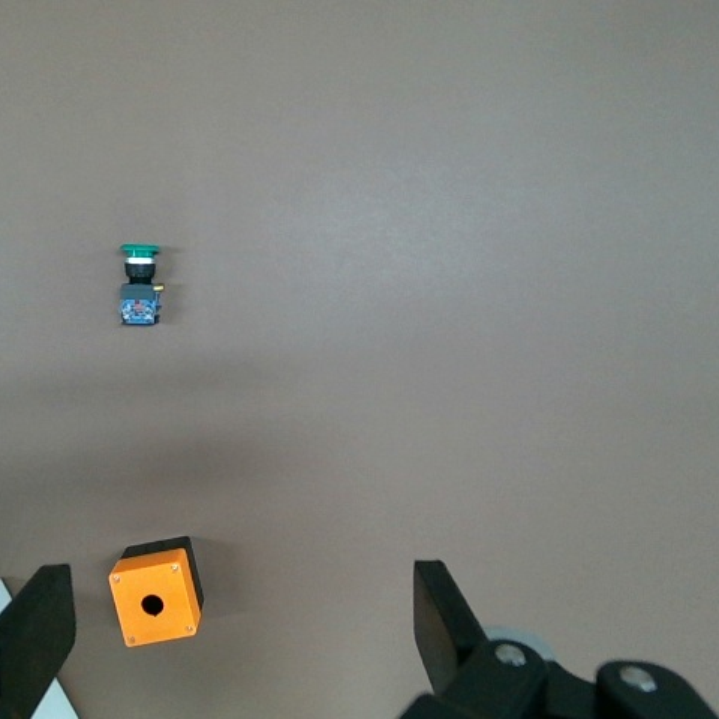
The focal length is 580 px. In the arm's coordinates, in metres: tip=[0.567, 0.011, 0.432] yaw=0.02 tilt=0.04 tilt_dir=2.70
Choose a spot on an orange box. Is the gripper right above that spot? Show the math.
Orange box: at (156, 590)
Spot straight below the gripper: (281, 377)
Error right in the picture ≈ -0.125 m
Error up in the picture ≈ -0.203 m
Picture right, in the arm's axes = (cos(yaw), sin(yaw)) = (cos(0.02), sin(0.02)) = (1.000, 0.020)
Picture up, in the arm's axes = (-sin(yaw), cos(yaw)) = (-0.020, 1.000)
Move = error right × picture right + error up × picture up = -0.125 × (1.000, 0.020) + (-0.203) × (-0.020, 1.000) = (-0.121, -0.206) m
New position = tip + move = (0.567, 0.011) + (-0.121, -0.206) = (0.446, -0.195) m
Distance to move = √((-0.121)² + (-0.206)²) = 0.239 m
Lined up (within 0.02 m)? 0.239 ≥ 0.02, so no
